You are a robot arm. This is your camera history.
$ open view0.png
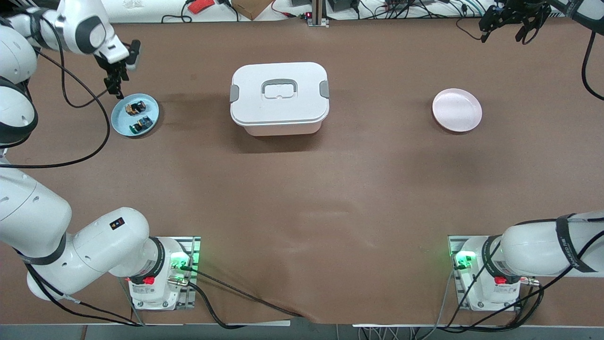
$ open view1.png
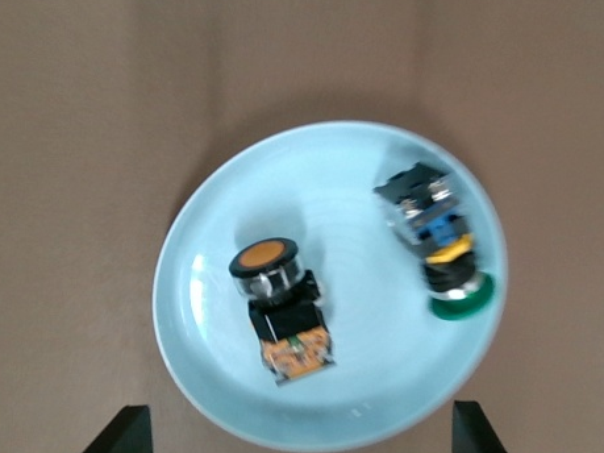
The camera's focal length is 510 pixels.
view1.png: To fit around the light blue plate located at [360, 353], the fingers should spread 0.185 m.
